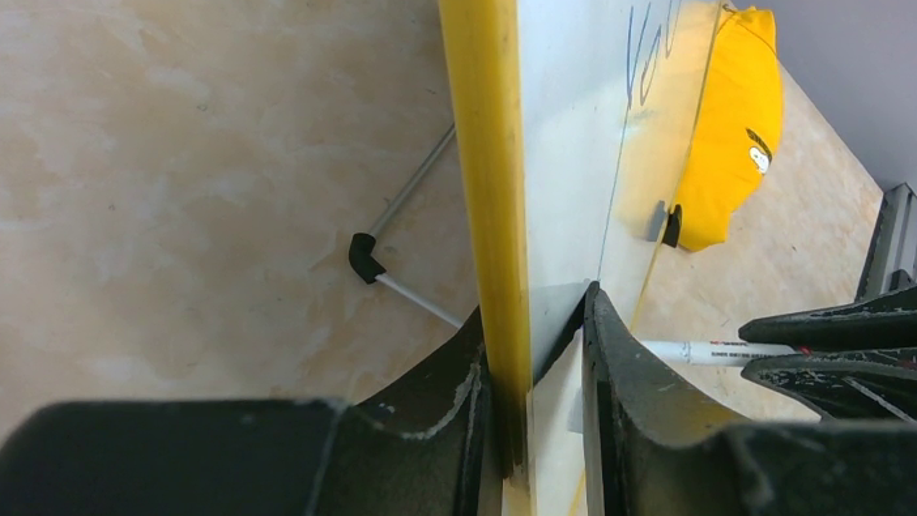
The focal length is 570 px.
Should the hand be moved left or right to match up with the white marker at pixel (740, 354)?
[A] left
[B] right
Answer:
[B] right
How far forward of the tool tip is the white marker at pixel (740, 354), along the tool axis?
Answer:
28 mm
